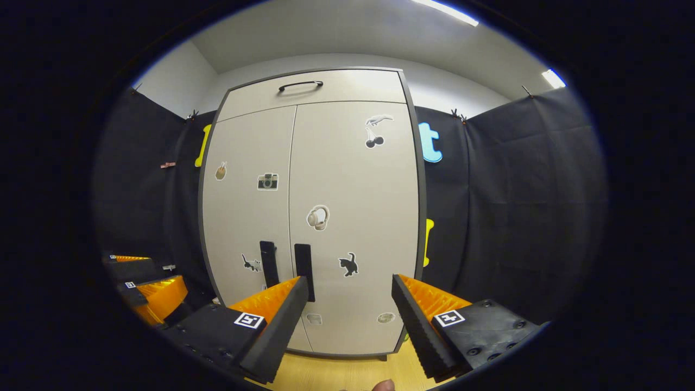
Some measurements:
est. distance the cabinet at (348, 163) to the point at (337, 118): 12.1 cm.
distance from camera to the cabinet at (348, 163): 32.7 cm.
the point at (359, 219) camera distance: 32.1 cm.
depth gap the point at (415, 92) vs the point at (216, 195): 62.8 cm.
distance between the point at (216, 195) and the point at (401, 169): 42.9 cm.
the point at (224, 250) depth (from camera): 33.4 cm.
